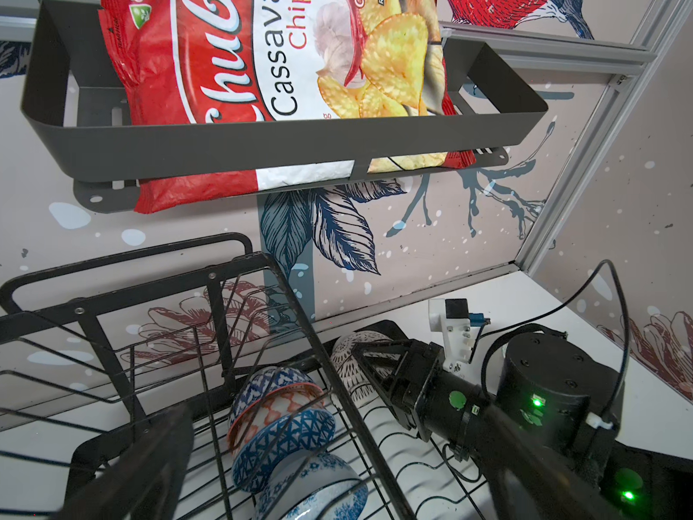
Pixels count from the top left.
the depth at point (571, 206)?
Close to 665 millimeters.
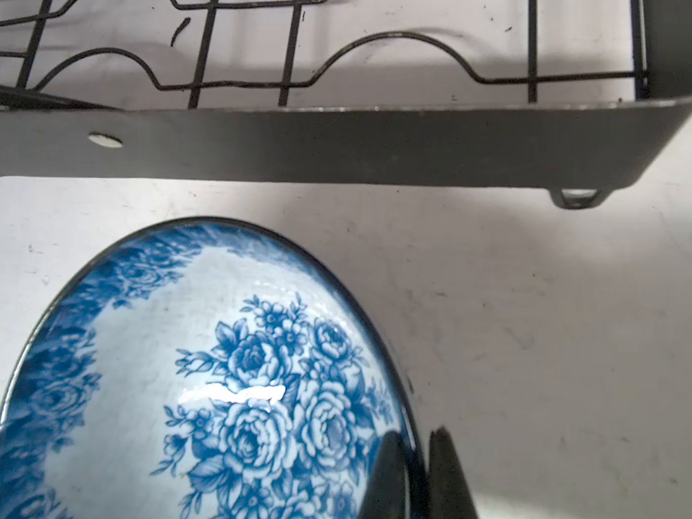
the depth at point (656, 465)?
Close to 120 millimeters.
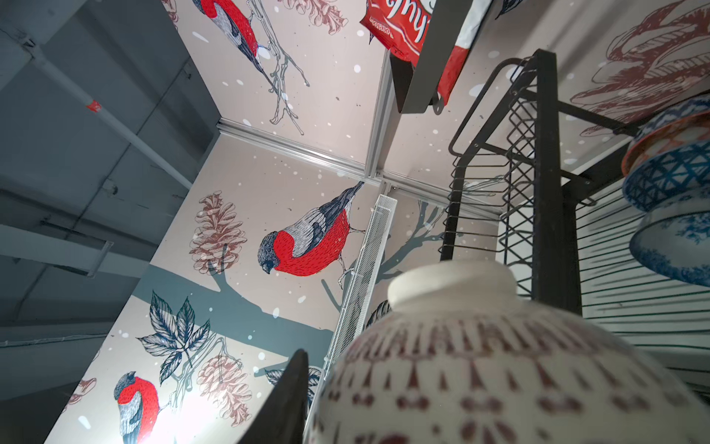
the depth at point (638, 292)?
Close to 332 millimeters.
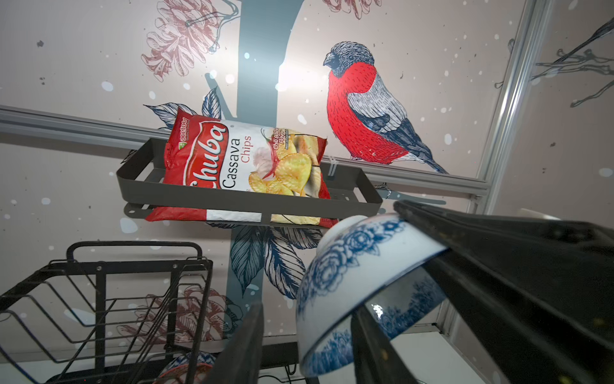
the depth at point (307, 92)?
Close to 476 millimeters.
